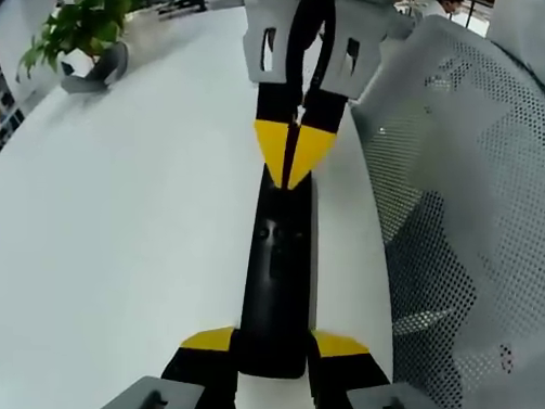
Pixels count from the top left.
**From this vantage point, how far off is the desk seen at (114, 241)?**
15.9 centimetres

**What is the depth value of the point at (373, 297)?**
13.0 centimetres

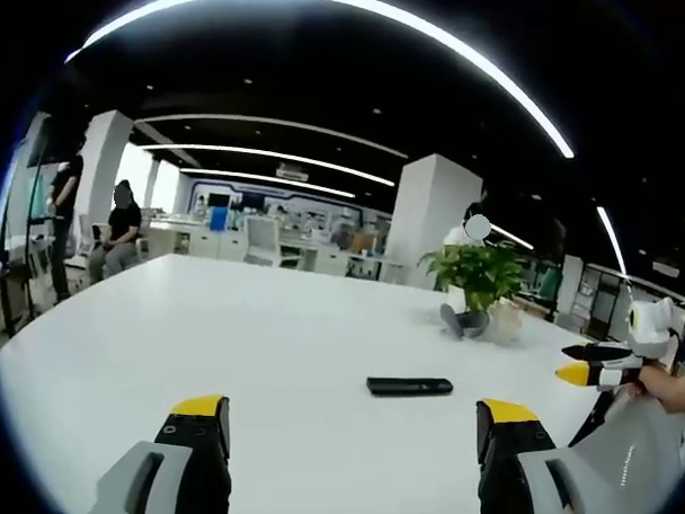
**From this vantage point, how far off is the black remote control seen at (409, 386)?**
32.3 centimetres

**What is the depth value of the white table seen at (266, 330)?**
45.6 centimetres

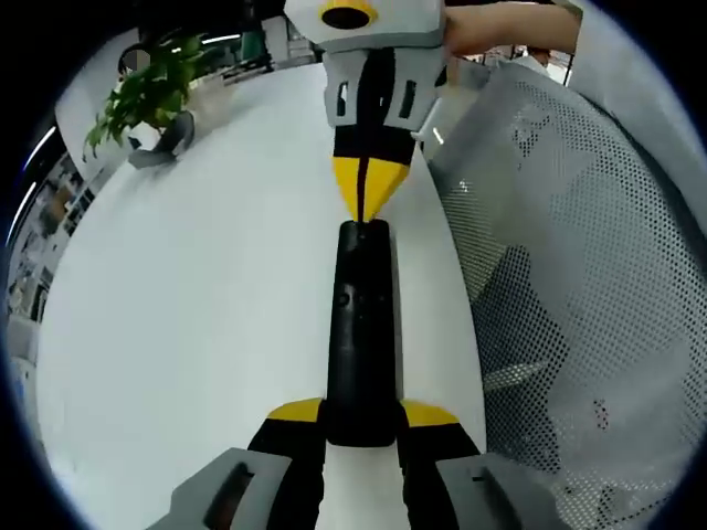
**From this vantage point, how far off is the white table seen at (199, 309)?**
15.7 centimetres

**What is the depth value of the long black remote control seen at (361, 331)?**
12.5 centimetres

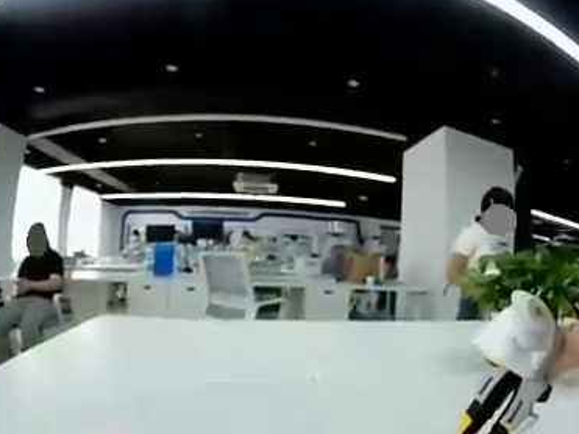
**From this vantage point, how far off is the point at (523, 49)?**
179.3 centimetres

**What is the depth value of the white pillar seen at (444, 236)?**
279.9 centimetres

